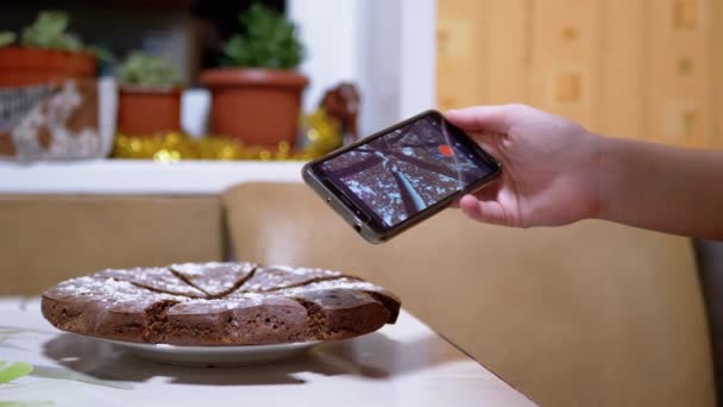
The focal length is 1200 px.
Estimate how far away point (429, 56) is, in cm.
161.0
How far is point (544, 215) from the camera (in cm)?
102.4
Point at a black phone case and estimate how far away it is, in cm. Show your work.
Position in the image: (412, 219)
Opposite edges: (324, 198), (500, 164)
Span in pixels = √((500 − 324)² + (198 − 164)²) = 179 px
True span ≈ 12.9 cm
Distance = focal length × true span / span in pixels = 1200 × 12.9 / 179 = 86.5 cm
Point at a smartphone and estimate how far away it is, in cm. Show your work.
Position in the image: (400, 175)
Opposite edges: (319, 194), (488, 154)
Span in pixels = √((488 − 319)² + (194 − 154)²) = 174 px
True span ≈ 13.1 cm
Distance = focal length × true span / span in pixels = 1200 × 13.1 / 174 = 90.3 cm
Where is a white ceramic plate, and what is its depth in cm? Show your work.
Position in the image: (214, 354)
Opposite edges: (102, 339), (316, 344)
Span in pixels = √((316 − 102)² + (344 − 339)²) = 214 px
True span ≈ 14.6 cm
Distance = focal length × true span / span in pixels = 1200 × 14.6 / 214 = 81.9 cm
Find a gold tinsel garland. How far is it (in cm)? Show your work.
Position in the image: (227, 146)
Opposite edges: (113, 151), (341, 137)
Span in pixels = √((341 − 113)² + (151 − 137)²) = 228 px
True span ≈ 31.7 cm
Distance = focal length × true span / span in pixels = 1200 × 31.7 / 228 = 166.8 cm
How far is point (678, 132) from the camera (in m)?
1.68
